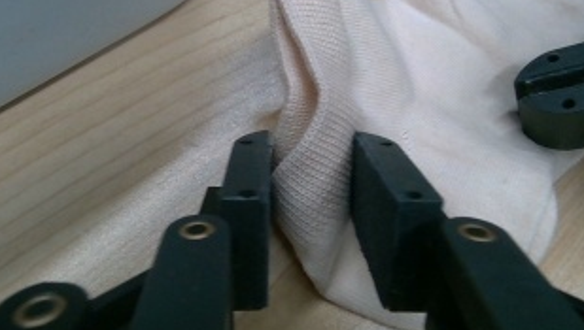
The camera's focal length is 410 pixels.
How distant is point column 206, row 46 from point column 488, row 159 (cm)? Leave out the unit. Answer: 8.9
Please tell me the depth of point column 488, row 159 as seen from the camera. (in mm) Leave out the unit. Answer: 106
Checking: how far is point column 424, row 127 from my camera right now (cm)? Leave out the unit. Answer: 10.7
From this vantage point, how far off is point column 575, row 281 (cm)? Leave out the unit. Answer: 11.8
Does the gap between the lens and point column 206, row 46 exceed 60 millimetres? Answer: Yes
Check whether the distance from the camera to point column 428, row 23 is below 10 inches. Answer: Yes
